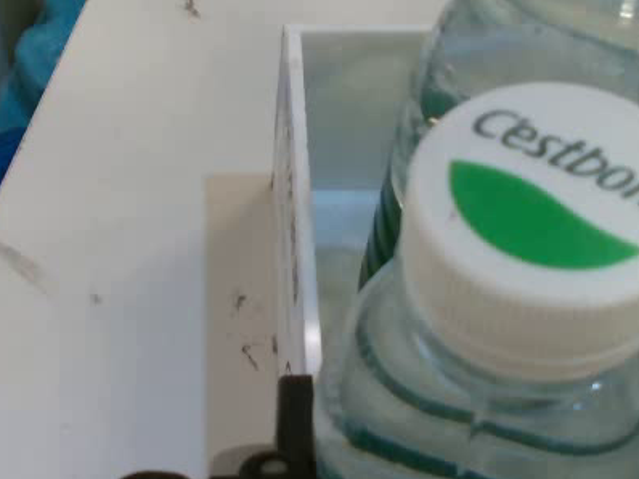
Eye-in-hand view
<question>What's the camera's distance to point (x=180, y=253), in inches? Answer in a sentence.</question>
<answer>Along the camera's viewing axis, point (x=180, y=253) is 12.6 in out.</answer>
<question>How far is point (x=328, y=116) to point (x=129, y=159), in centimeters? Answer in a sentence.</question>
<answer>Point (x=129, y=159) lies at a distance from point (x=328, y=116) of about 8.2 cm.</answer>
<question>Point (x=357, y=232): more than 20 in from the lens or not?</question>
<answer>no</answer>
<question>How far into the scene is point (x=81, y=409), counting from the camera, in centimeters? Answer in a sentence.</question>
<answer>Along the camera's viewing axis, point (x=81, y=409) is 28.8 cm out.</answer>
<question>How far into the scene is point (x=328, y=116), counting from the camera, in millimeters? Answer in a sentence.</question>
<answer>Looking through the camera, point (x=328, y=116) is about 295 mm away.</answer>
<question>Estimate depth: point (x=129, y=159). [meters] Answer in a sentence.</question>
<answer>Seen from the camera, point (x=129, y=159) lies at a depth of 0.338 m.</answer>
